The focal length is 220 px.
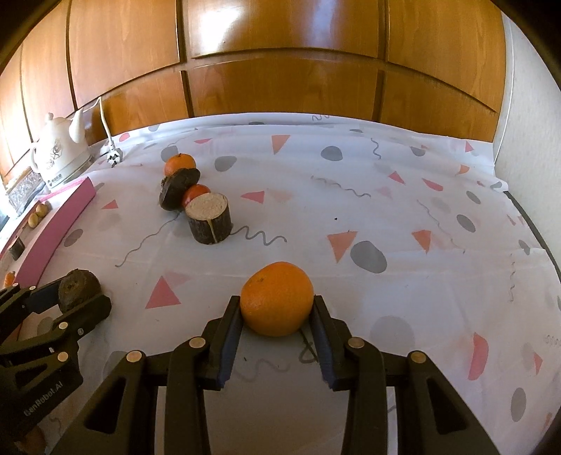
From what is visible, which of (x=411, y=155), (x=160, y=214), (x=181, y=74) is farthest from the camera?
(x=181, y=74)

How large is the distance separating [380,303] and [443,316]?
5.2 cm

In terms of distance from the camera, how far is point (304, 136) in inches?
10.20

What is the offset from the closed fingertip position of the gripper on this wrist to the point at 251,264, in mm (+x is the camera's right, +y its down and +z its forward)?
(-18, -22, 20)

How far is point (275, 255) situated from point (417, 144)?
1.263 feet

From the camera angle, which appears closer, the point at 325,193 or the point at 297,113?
the point at 325,193

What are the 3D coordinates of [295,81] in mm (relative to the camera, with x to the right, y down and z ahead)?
(37, -306, 321)

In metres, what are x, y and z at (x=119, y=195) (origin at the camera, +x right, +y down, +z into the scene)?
(-0.201, -0.061, 0.219)

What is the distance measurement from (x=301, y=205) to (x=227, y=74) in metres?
0.337

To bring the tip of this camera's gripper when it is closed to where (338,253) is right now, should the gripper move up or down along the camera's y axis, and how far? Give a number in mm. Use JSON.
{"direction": "up", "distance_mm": 29}

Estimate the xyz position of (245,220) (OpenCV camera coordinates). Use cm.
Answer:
(-2.5, -1.9, 18.2)

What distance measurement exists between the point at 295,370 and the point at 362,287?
6.9 centimetres

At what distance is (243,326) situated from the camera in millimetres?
115

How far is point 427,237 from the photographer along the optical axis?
16.4cm

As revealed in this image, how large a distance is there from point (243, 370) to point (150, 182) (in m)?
0.248

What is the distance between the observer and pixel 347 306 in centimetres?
12.4

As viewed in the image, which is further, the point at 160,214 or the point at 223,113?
the point at 223,113

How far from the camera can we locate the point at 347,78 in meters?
0.303

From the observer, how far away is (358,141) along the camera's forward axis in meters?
0.254

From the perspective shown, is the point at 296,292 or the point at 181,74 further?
the point at 181,74

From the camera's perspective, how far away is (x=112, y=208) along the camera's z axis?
0.202 meters

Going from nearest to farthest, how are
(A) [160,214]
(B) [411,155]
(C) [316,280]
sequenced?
(C) [316,280]
(A) [160,214]
(B) [411,155]

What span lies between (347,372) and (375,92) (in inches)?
17.98

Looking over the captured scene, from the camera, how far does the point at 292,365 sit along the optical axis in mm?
99

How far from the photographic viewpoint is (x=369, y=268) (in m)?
0.143

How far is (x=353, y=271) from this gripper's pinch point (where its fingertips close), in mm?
57

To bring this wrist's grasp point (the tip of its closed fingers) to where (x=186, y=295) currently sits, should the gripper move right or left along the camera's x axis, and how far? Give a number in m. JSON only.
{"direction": "left", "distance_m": 0.060}
